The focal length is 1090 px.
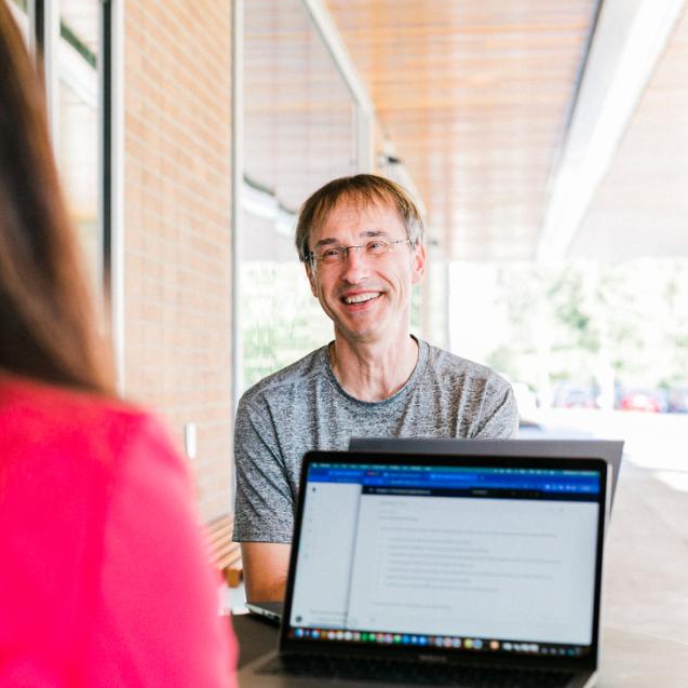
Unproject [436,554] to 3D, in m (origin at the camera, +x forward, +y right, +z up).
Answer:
(1.66, 0.14, -0.32)

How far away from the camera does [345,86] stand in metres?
9.05

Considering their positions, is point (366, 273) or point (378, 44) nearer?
point (366, 273)

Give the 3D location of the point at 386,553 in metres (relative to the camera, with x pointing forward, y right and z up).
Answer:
(1.69, 0.07, -0.33)

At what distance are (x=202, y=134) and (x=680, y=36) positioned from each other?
3.98 metres

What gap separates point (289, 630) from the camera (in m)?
1.72

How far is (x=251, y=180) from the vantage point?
5.73 meters

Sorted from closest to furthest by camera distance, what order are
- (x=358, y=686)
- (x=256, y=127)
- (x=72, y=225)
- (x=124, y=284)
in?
(x=72, y=225), (x=358, y=686), (x=124, y=284), (x=256, y=127)

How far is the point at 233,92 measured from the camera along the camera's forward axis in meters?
5.35

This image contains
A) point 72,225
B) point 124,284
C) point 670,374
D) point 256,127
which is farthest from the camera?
point 670,374

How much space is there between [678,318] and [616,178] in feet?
111

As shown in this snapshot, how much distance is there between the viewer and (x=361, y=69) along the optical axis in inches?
354

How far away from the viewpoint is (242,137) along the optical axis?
18.2ft

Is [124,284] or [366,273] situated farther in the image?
[124,284]

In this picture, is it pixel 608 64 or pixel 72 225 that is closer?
pixel 72 225

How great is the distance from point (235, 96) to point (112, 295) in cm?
199

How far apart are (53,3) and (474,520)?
2312mm

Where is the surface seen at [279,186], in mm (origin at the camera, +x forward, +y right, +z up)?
(6490, -387, 942)

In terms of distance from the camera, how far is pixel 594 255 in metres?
25.3

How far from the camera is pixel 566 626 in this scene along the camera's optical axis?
5.31ft

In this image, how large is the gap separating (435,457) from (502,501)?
126mm

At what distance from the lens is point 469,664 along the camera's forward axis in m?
1.63

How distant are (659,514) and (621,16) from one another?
16.6ft
